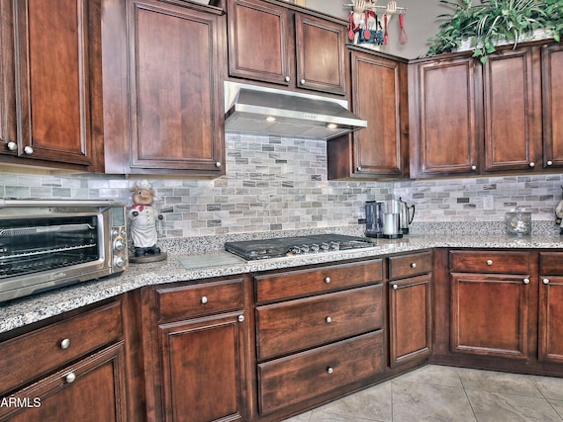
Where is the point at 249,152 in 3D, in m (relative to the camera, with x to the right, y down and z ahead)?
(-0.23, -0.43, 2.38)

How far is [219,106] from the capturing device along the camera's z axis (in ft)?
6.31

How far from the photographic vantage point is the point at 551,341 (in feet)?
7.02

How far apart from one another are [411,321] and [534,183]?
163cm

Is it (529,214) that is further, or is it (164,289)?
(529,214)

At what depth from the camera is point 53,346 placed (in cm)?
110

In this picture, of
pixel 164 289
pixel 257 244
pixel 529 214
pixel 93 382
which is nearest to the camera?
pixel 93 382

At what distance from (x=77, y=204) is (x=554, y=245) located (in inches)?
107

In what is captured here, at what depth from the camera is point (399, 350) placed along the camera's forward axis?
2185 mm

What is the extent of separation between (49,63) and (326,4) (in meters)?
2.22

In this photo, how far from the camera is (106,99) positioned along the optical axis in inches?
65.4

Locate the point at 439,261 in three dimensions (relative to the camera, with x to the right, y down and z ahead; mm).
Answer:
(1149, 366, 2341)

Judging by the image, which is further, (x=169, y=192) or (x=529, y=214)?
(x=529, y=214)

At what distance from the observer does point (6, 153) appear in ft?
4.06

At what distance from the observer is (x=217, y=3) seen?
202 centimetres

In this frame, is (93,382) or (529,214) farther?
(529,214)

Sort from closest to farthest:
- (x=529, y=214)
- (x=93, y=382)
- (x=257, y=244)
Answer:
(x=93, y=382) < (x=257, y=244) < (x=529, y=214)

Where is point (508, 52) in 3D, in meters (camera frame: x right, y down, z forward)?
(1.70, -1.19, 2.41)

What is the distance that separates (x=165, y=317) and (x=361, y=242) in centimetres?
126

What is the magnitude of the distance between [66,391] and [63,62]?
134 centimetres

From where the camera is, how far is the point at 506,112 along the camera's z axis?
8.01ft

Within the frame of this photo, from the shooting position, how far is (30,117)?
1.31 m

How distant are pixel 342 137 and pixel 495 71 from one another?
1255mm
